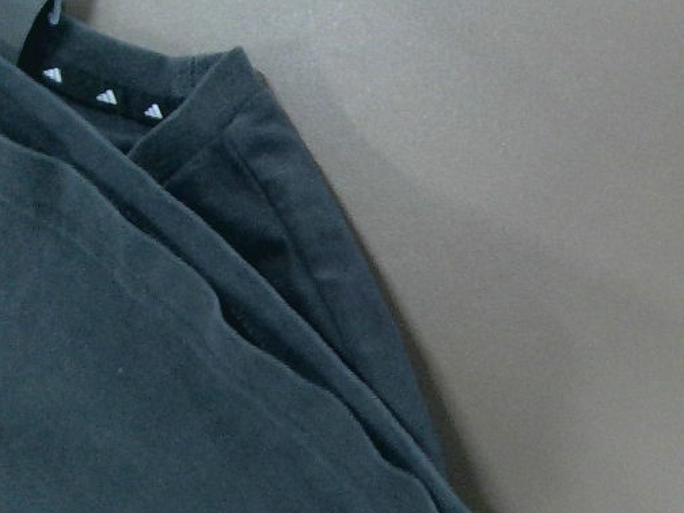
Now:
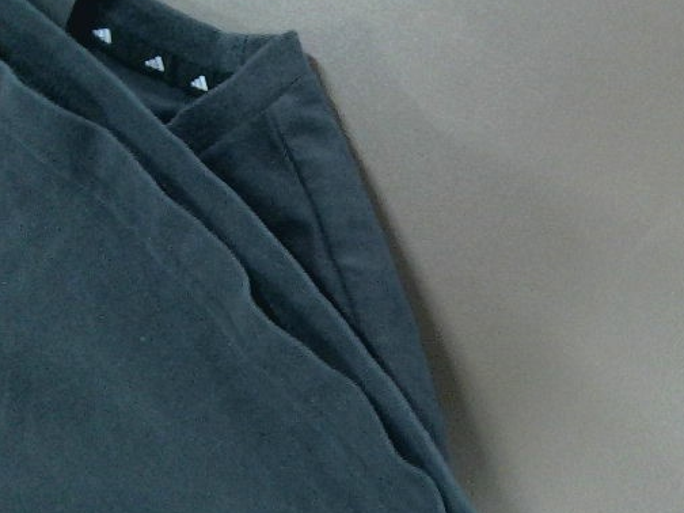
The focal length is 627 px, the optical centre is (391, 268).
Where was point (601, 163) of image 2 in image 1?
out of view
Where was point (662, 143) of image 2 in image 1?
out of view
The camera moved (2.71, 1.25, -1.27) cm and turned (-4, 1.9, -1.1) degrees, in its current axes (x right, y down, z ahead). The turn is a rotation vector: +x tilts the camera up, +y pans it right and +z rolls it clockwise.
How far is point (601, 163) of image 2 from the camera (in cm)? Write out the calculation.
Same point in image 1: out of view, so can't triangulate
Depth ≈ 19.8 cm
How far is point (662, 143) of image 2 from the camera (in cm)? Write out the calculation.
Same point in image 1: out of view, so can't triangulate
Depth ≈ 19.5 cm
